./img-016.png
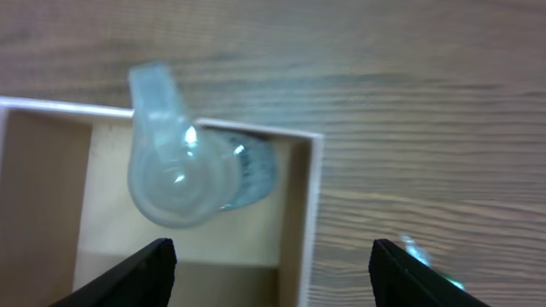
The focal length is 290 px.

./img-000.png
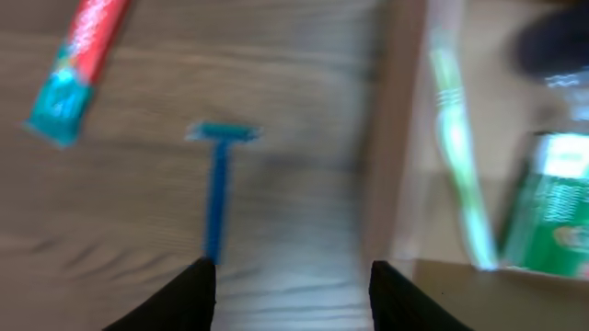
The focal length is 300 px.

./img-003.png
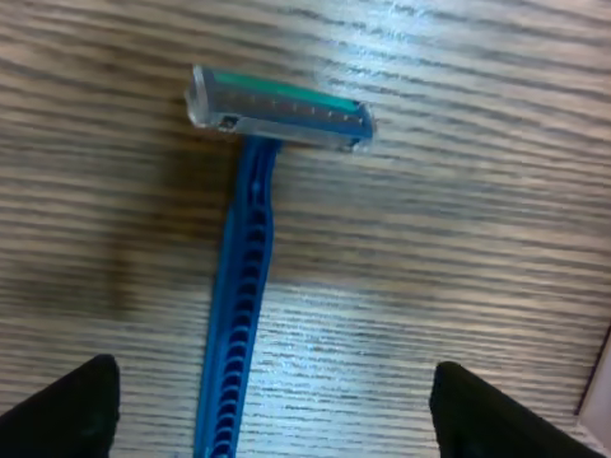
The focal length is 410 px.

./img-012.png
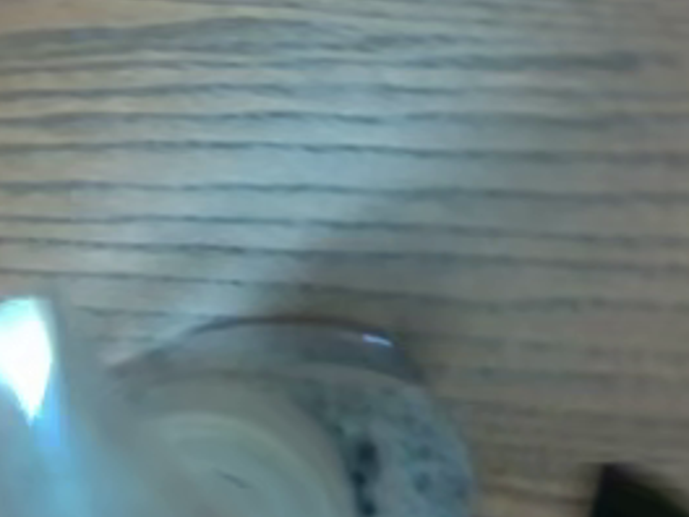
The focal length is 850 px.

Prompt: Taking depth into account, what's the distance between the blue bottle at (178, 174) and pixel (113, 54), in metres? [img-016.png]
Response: Roughly 0.220 metres in a straight line.

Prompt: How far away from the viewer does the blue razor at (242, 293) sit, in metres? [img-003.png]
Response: I'd say 0.104 metres.

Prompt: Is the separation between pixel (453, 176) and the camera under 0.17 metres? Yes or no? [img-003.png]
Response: Yes.

